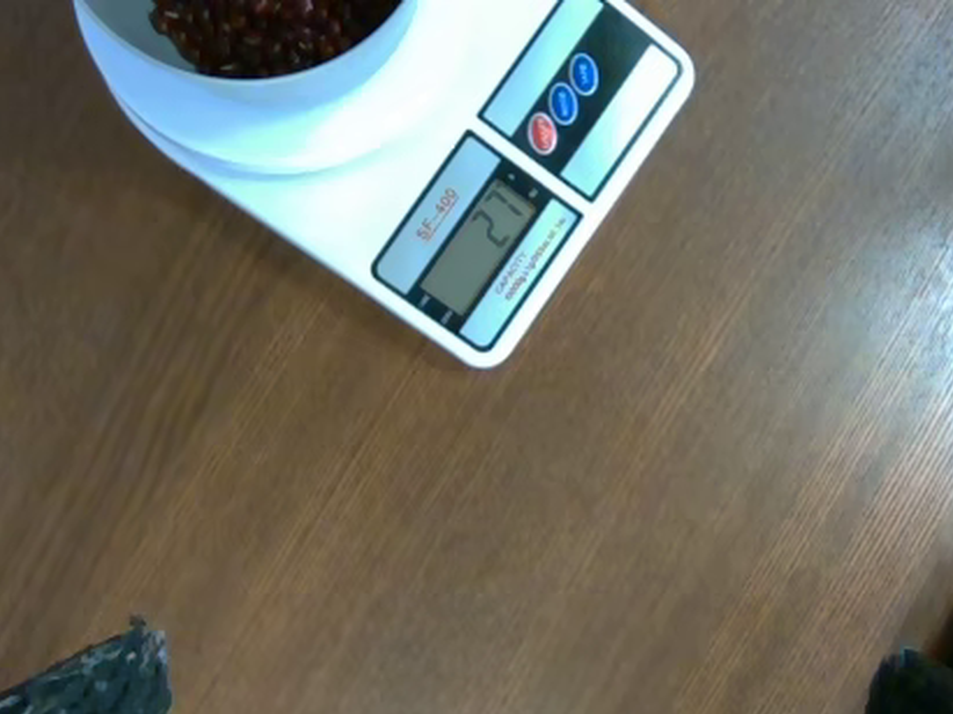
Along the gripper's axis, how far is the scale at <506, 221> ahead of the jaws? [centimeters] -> 22.7
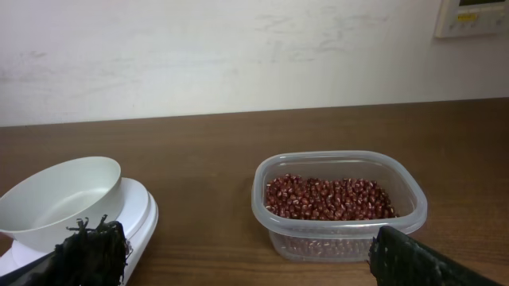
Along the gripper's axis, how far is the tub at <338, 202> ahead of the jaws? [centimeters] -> 15.2
